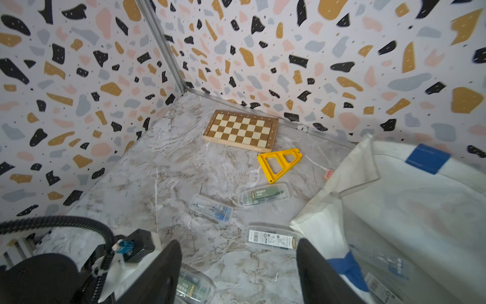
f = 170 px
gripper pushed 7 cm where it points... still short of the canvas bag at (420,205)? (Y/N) Y
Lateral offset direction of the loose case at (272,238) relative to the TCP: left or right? Right
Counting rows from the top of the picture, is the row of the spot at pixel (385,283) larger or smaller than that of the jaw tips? Larger
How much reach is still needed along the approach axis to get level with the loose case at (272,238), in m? 0.212 m
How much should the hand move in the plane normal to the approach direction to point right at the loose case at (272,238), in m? Right: 0.075 m / down: 0.265 m
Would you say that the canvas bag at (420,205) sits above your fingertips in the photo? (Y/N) Y
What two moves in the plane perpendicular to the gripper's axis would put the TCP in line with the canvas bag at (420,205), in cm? Right: 32.4 cm / down: 13.1 cm
